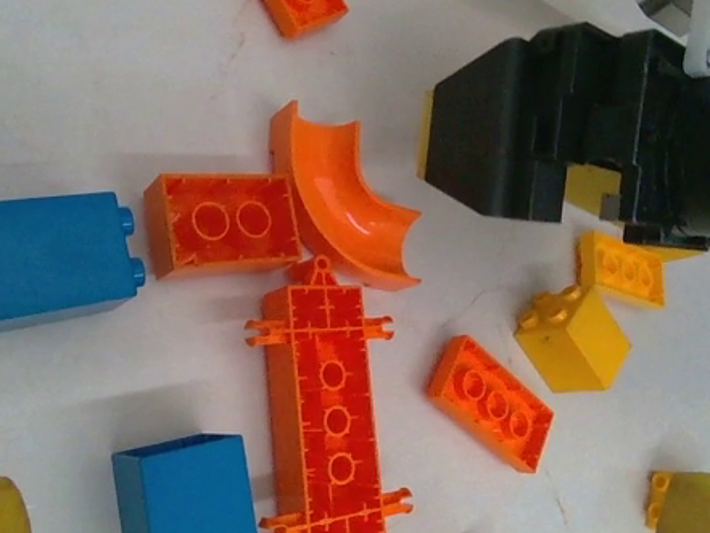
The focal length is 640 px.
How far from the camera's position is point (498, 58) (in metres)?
0.211

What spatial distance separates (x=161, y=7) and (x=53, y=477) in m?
0.171

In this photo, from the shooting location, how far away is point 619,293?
1.148 ft

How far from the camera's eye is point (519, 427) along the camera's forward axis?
0.951 feet

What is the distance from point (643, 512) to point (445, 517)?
0.464ft

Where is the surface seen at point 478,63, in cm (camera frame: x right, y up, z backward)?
(4.2, 6.9, -21.8)

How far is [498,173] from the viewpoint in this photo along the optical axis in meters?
0.211

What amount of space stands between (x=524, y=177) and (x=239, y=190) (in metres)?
0.097

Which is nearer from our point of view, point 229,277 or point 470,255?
point 229,277

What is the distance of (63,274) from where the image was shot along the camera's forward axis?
0.555ft

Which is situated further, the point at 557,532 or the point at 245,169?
the point at 557,532

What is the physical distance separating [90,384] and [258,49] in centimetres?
14.8

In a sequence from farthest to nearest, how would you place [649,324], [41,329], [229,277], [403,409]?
1. [649,324]
2. [403,409]
3. [229,277]
4. [41,329]

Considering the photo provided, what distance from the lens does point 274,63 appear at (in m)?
0.262

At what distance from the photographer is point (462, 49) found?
0.333 meters

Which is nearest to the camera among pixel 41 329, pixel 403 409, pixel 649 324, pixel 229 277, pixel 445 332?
pixel 41 329

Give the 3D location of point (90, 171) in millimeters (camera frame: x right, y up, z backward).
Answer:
(-89, 32, -210)

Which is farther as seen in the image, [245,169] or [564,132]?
[245,169]

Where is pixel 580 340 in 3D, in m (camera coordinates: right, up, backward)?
(0.102, -0.034, -0.290)

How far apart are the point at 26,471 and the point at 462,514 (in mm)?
175

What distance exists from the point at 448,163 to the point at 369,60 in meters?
0.091

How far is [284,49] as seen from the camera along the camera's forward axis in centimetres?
26.6

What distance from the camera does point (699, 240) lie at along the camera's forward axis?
23.2cm
